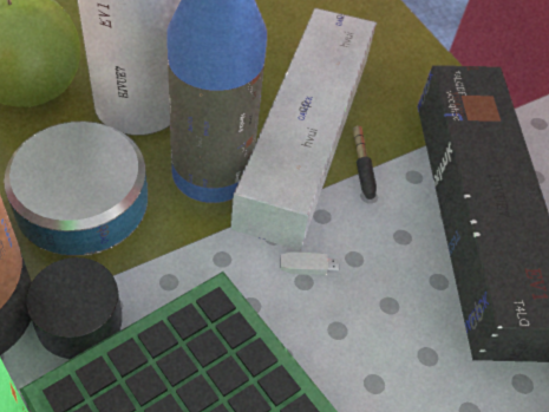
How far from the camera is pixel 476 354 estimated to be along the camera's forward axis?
15.48 inches

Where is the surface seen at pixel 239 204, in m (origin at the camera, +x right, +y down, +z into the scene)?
(-0.021, -0.001, 0.414)

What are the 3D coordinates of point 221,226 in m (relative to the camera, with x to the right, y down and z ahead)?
(-0.034, 0.013, 0.438)

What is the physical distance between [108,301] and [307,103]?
184 millimetres

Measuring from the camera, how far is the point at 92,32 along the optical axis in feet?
1.34

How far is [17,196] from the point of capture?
0.39m

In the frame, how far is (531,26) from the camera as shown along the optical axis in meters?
0.77

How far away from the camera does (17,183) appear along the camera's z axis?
40.0 centimetres

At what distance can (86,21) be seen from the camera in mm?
408

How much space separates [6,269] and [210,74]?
144mm

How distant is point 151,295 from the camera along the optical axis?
40.3 centimetres

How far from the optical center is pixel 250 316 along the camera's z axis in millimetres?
385
